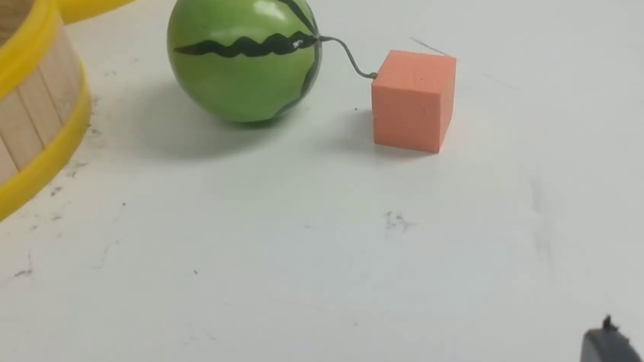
Which is the more faraway one, the surface at (391,240) or the surface at (379,53)? Answer: the surface at (379,53)
Which is the more faraway one, the surface at (454,94) or the surface at (120,359)? Answer: the surface at (454,94)
From where this photo was taken, how far away is the surface at (251,74)? Answer: 0.334 metres
how far is the surface at (391,240) from the surface at (120,359) in real life Answer: 0.119 metres
Where along the depth axis is the surface at (635,78), counting from the camera? Answer: 0.365 metres
How far apart are the surface at (635,78) and the surface at (379,53) in real space, point to point? Answer: 0.144 metres
Where along the depth axis is the surface at (289,94), counting from the camera? Answer: 0.346 metres
